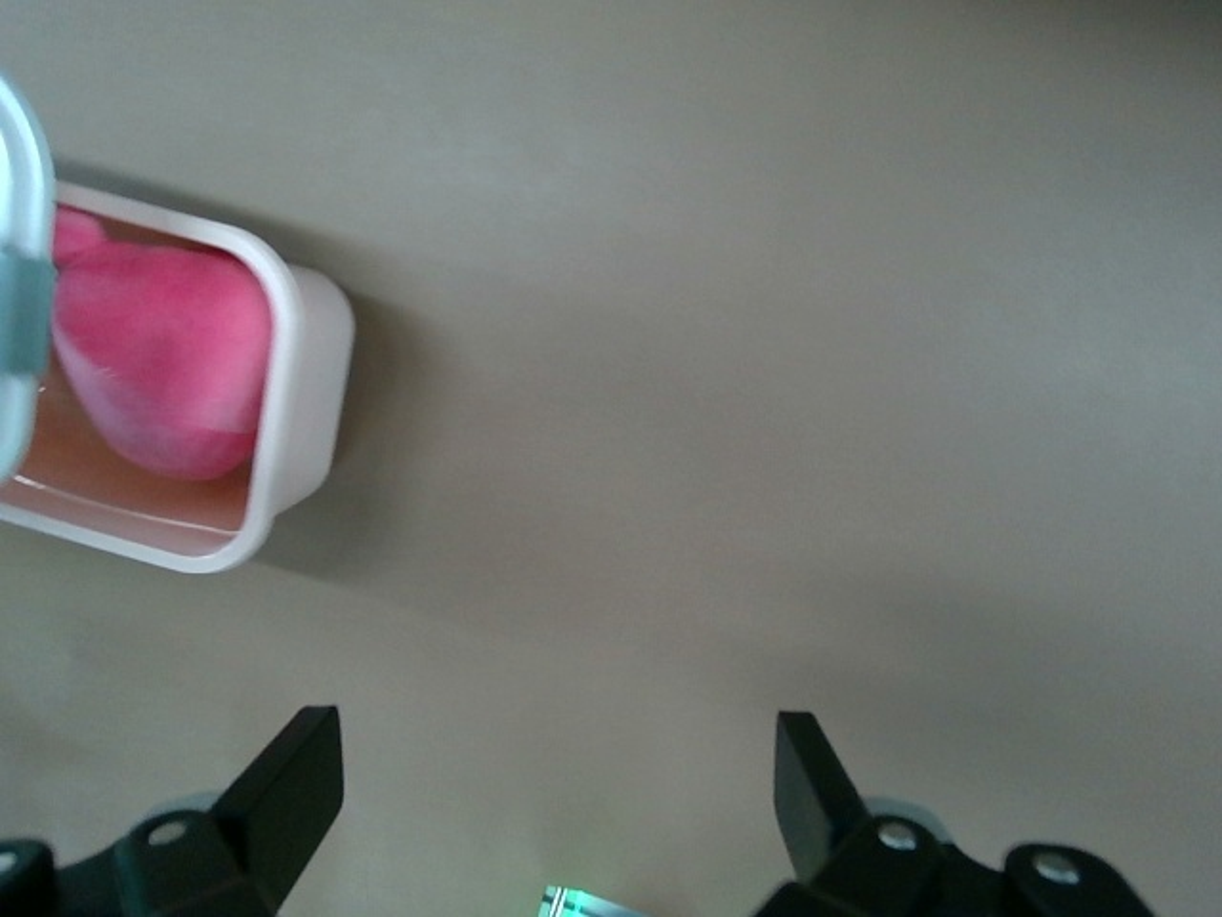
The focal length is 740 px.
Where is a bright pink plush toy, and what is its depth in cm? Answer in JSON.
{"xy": [159, 325], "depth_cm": 47.7}
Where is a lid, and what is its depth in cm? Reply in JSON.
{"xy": [20, 367], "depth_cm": 37.3}
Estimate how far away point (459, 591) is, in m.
0.641
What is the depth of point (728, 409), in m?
0.585
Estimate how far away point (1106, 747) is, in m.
0.596
